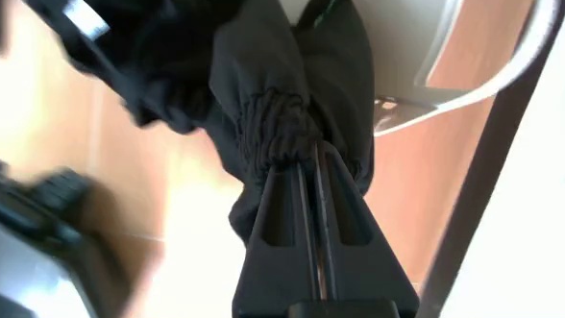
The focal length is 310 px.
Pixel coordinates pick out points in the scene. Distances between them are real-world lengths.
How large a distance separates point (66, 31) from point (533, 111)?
72.9 centimetres

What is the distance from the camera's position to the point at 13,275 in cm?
42.9

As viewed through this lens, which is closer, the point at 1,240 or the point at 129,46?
the point at 129,46

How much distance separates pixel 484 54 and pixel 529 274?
42.6 cm

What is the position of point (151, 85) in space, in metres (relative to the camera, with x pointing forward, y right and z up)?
(0.301, -0.128, 0.071)

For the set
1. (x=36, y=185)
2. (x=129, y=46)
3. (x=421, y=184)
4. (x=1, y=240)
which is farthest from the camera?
(x=421, y=184)

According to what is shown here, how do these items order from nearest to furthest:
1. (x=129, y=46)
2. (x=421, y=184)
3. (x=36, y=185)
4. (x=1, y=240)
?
(x=129, y=46), (x=1, y=240), (x=36, y=185), (x=421, y=184)

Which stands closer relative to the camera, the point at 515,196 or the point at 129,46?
the point at 129,46

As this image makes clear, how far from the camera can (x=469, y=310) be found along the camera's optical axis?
62.5 cm

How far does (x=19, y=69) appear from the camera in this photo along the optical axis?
0.601m

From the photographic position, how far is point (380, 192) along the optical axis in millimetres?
692

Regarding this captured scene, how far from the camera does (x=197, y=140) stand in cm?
65.1

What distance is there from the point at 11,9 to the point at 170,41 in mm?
517

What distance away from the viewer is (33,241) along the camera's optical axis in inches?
17.00

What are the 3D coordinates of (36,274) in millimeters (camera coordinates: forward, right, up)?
(431, -350, -164)

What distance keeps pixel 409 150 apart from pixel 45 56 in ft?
2.517

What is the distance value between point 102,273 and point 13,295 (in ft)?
0.375

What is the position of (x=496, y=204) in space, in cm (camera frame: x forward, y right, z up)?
(61.8, 42.9, -9.1)

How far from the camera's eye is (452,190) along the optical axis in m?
0.701

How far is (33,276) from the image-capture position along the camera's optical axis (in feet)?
1.416

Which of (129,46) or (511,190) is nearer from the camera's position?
(129,46)

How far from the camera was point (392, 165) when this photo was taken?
0.679 m

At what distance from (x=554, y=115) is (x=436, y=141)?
0.200m
